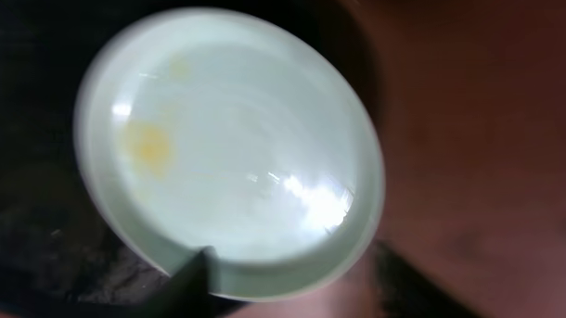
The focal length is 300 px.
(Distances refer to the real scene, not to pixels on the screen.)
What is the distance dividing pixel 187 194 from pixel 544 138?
244 mm

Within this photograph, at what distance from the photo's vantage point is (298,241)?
21.1 cm

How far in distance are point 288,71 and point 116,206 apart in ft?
0.508

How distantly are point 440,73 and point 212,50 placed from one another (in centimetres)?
13.9

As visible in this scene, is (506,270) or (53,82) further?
(506,270)

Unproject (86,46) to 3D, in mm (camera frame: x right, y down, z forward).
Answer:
(-120, -69, 183)

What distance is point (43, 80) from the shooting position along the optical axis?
0.194 meters

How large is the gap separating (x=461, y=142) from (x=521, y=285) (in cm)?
15.0

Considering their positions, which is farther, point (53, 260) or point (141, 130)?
point (53, 260)

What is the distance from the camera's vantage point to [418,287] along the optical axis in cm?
6.5

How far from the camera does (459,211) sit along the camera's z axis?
0.225 m

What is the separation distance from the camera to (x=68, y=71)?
190 millimetres

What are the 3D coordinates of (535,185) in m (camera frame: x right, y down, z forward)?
(0.182, 0.019, 0.213)

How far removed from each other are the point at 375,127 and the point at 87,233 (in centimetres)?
23.8

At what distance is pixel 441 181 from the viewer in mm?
215

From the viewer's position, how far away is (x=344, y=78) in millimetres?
188

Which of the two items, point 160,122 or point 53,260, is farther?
point 53,260

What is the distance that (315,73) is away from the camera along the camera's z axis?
0.551ft

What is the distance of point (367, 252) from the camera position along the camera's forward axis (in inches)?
9.49

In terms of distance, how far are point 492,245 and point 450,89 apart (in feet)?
0.445

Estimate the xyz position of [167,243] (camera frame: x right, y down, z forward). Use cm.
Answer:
(-8.5, 6.2, 22.2)
